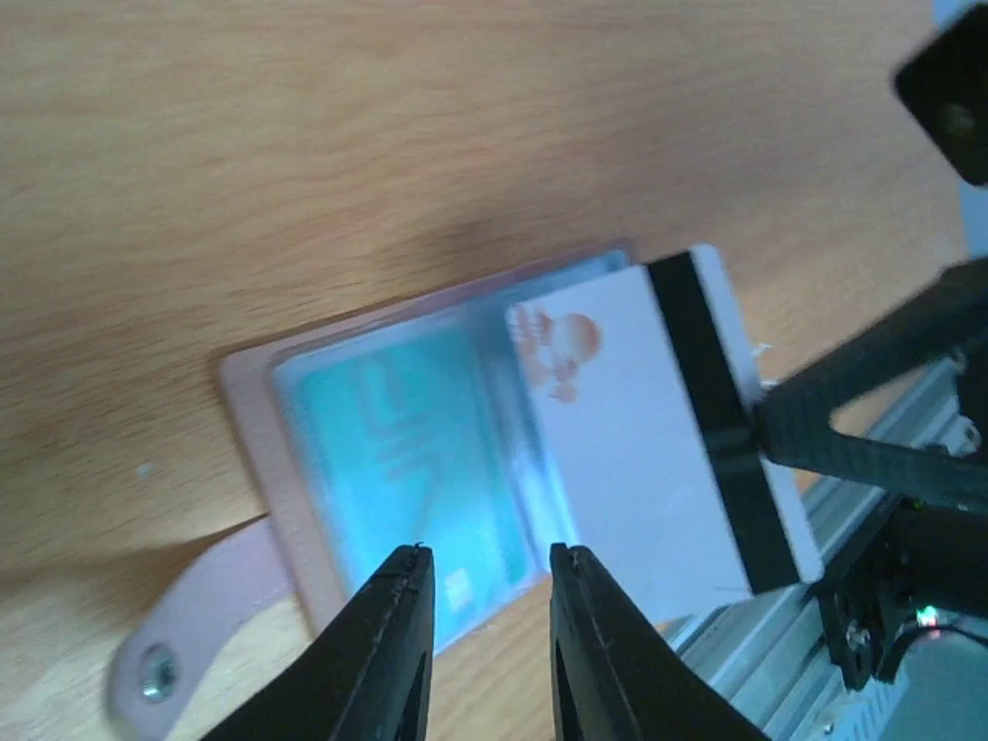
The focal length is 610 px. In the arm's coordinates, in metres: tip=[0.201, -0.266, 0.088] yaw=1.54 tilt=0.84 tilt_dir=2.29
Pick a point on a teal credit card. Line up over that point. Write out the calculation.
Teal credit card: pixel (409, 420)
Where the gripper would land: (301, 512)
Offset right in the image ≈ 0.028 m
Offset up in the image ≈ 0.025 m
Image right, in the arm's axes = (cos(yaw), sin(yaw)) = (cos(1.54), sin(1.54)) = (0.031, 1.000)
Image up, in the arm's axes = (-sin(yaw), cos(yaw)) = (-1.000, 0.031)
Move = offset right × image right + offset up × image up = 0.028 × (0.031, 1.000) + 0.025 × (-1.000, 0.031) = (-0.024, 0.029) m
New position = tip + move = (0.201, -0.266) + (-0.024, 0.029) = (0.177, -0.237) m
Distance to move = √((-0.024)² + 0.029²) = 0.038 m
Already lined up (within 0.02 m)? 0.038 ≥ 0.02, so no
